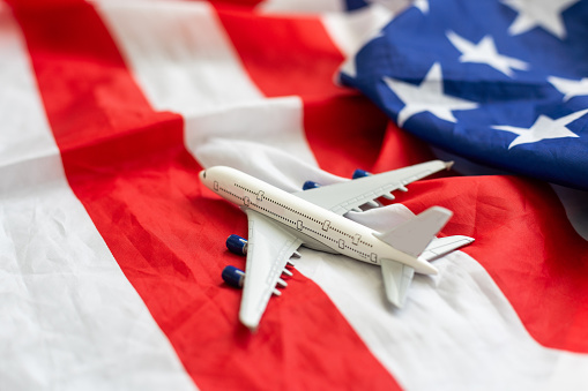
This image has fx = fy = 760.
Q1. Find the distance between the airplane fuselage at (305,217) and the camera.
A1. roughly 16.6 inches

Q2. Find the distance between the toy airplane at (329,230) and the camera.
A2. roughly 16.3 inches

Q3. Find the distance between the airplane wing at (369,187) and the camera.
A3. roughly 17.6 inches

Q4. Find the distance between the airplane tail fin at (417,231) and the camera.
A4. roughly 15.4 inches

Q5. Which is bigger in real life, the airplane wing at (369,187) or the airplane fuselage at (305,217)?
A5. the airplane fuselage

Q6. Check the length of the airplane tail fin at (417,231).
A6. roughly 1.4 inches

